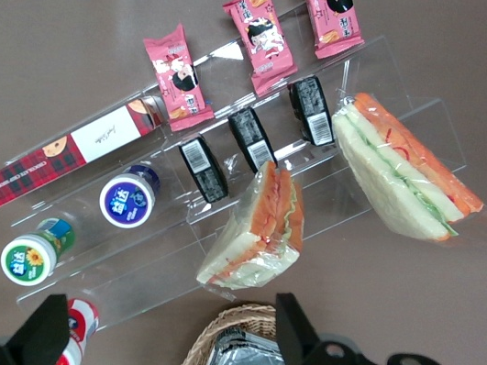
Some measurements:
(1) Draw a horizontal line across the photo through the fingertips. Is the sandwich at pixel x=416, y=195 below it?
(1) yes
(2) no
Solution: (2)
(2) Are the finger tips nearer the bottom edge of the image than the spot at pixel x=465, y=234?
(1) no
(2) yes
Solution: (2)
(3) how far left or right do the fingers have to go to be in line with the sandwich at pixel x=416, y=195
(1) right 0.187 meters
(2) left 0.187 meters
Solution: (1)
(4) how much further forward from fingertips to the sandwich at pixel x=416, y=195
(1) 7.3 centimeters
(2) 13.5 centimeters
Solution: (2)
